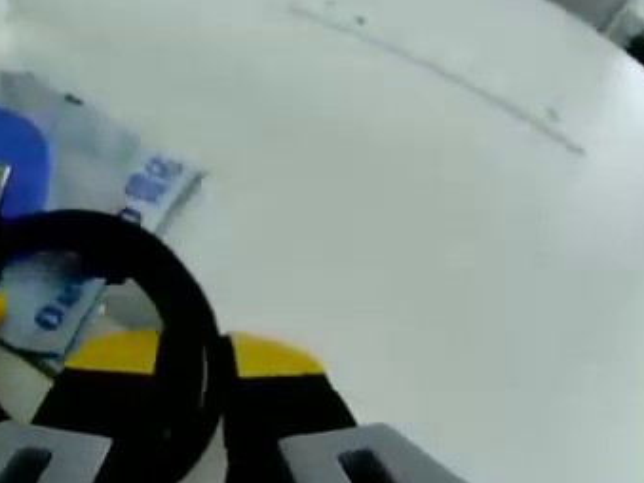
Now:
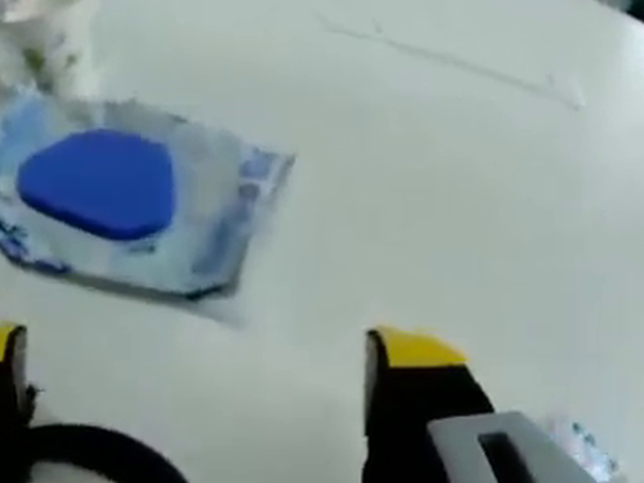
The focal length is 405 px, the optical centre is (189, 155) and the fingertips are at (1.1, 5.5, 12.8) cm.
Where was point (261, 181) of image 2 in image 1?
[149, 204]
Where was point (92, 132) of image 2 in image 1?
out of view
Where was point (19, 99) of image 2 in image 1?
out of view
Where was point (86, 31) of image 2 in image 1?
out of view
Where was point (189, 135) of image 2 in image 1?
[79, 124]
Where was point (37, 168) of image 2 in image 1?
out of view
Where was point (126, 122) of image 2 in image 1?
[16, 98]
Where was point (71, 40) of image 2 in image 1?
out of view
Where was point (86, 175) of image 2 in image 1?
out of view
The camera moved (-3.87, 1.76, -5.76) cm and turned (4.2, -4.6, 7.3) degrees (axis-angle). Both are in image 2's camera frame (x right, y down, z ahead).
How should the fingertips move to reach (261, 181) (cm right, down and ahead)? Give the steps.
In image 1: (149, 204)
Lens distortion: small
With the camera's turn undone = (149, 204) rotated by (-4.2, 4.6, -7.3) degrees = (190, 237)
Parallax in x = 190 − 261 = -71 px
Pixels from centre = 190 − 189 = 1 px
Depth = (focal length × move right − pixels from centre × move ahead) ÷ parallax = (405 × (-3.87) − 1 × (-5.76)) ÷ (-71) = (-1567.35 − (-5.76)) ÷ (-71) = -1561.59 ÷ (-71) = 22.0 cm
Right of the camera = (x − centre x) × depth ÷ focal length = (261 − 189) × 22.0 ÷ 405 = 3.9 cm
Down from the camera = (y − centre y) × depth ÷ focal length = (181 − 155) × 22.0 ÷ 405 = 1.4 cm
Offset = (right, down, depth) − fingertips = (3.9, 1.4, 22.0) − (1.1, 5.5, 12.8) = (2.8, -4.1, 9.2) cm
Is that point where the fingertips would close? no
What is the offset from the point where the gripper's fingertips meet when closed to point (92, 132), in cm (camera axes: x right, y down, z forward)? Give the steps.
In image 1: out of view, so can't triangulate
Depth by eye ≈ 27.1 cm
Right of the camera ≈ -6.7 cm
Down from the camera ≈ -1.6 cm
Offset = (right, down, depth) − fingertips = (-6.7, -1.6, 27.1) − (1.1, 5.5, 12.8) = (-7.8, -7.1, 14.3) cm
Is that point where the fingertips would close? no
